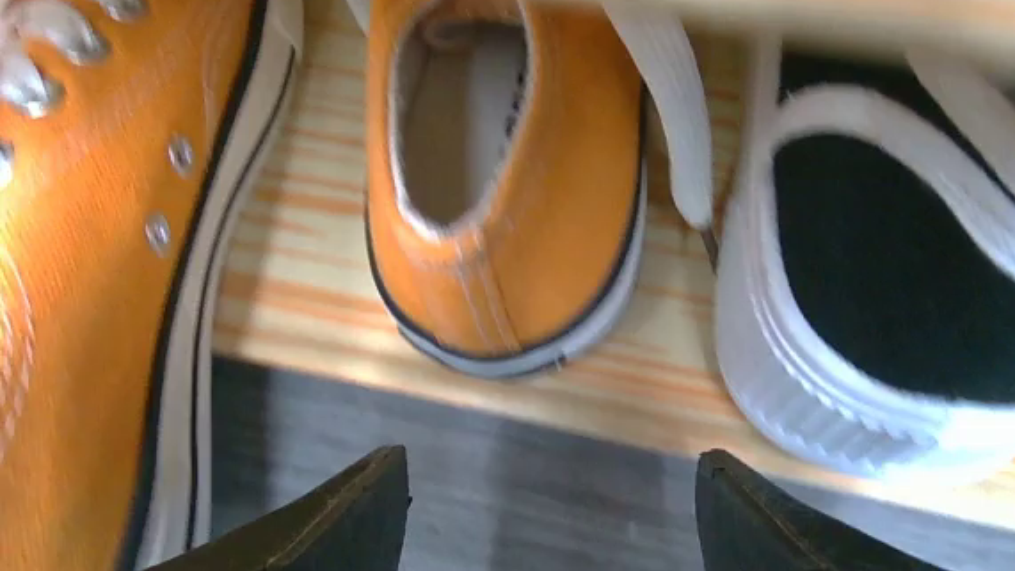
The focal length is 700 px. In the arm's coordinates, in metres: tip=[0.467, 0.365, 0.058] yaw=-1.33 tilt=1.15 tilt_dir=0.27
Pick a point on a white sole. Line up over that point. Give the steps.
White sole: at (850, 402)
Going straight down, the gripper lands at: (560, 482)
Offset right in the image: about 0.057 m
Offset up in the image: about 0.008 m
Image right, in the arm's axes = (cos(yaw), sin(yaw)) = (cos(-1.33), sin(-1.33)) = (0.238, -0.971)
Image up, in the arm's axes = (-sin(yaw), cos(yaw)) = (0.971, 0.238)
Move = offset right * image right + offset up * image up = 0.057 * (0.238, -0.971) + 0.008 * (0.971, 0.238) = (0.021, -0.053) m
Target = tip + move = (0.467, 0.365) + (0.021, -0.053) = (0.488, 0.312) m
Length of the move = sqrt(0.021^2 + (-0.053)^2) = 0.057 m
Already lined up (within 0.02 m)? 0.057 >= 0.02, so no
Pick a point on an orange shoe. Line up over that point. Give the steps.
Orange shoe: at (498, 176)
Going straight down, the gripper lands at: (560, 482)
Offset right in the image: about -0.005 m
Offset up in the image: about 0.042 m
Image right, in the arm's axes = (cos(yaw), sin(yaw)) = (cos(-1.33), sin(-1.33)) = (0.238, -0.971)
Image up, in the arm's axes = (-sin(yaw), cos(yaw)) = (0.971, 0.238)
Move = offset right * image right + offset up * image up = -0.005 * (0.238, -0.971) + 0.042 * (0.971, 0.238) = (0.040, 0.015) m
Target = tip + move = (0.467, 0.365) + (0.040, 0.015) = (0.507, 0.380) m
Length of the move = sqrt(0.040^2 + 0.015^2) = 0.043 m
Already lined up (within 0.02 m)? 0.043 >= 0.02, so no
